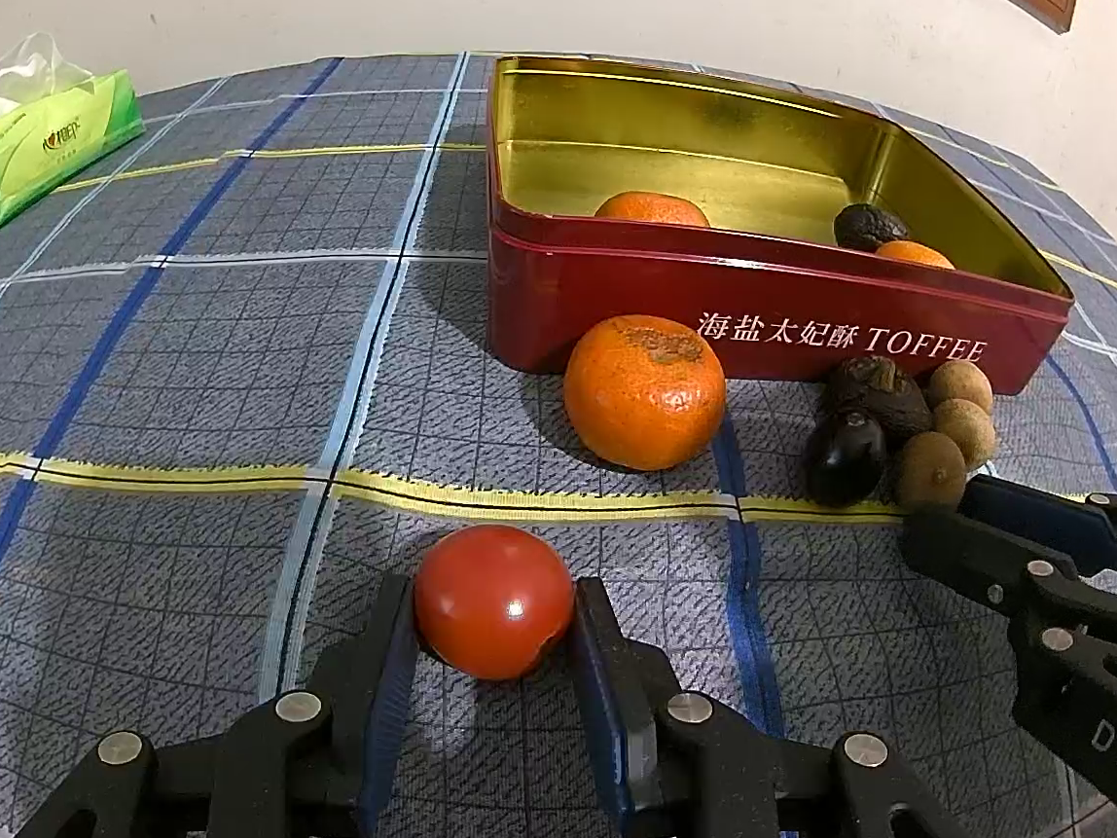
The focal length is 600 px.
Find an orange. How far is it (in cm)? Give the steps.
Pixel: (644, 380)
Edge pixels: (563, 392), (725, 392)
Span in the image = 725 − 563 = 162 px
True span ≈ 4.0 cm
Distance = focal length × true span / span in the image = 600 × 4.0 / 162 = 14.8 cm
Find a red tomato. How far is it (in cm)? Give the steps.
Pixel: (493, 590)
Edge pixels: (420, 564), (561, 635)
Span in the image = √((561 − 420)² + (635 − 564)²) = 158 px
True span ≈ 2.9 cm
Distance = focal length × true span / span in the image = 600 × 2.9 / 158 = 11.0 cm
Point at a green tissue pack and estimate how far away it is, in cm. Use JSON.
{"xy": [50, 116], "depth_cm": 26.6}
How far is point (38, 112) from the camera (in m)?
0.259
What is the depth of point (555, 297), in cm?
15.6
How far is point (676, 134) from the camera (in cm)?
28.0
